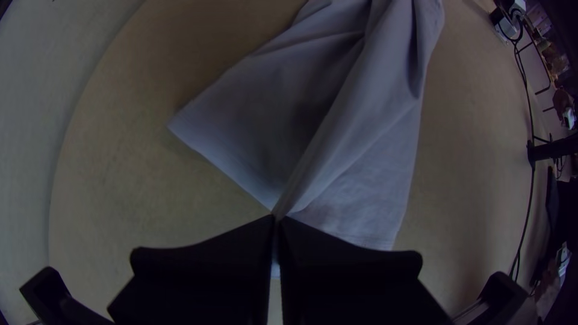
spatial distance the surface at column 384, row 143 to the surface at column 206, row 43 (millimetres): 204
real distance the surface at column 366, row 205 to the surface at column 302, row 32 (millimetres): 167
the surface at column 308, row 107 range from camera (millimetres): 166
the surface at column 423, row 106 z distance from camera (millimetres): 169
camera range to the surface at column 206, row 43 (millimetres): 188
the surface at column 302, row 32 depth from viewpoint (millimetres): 167
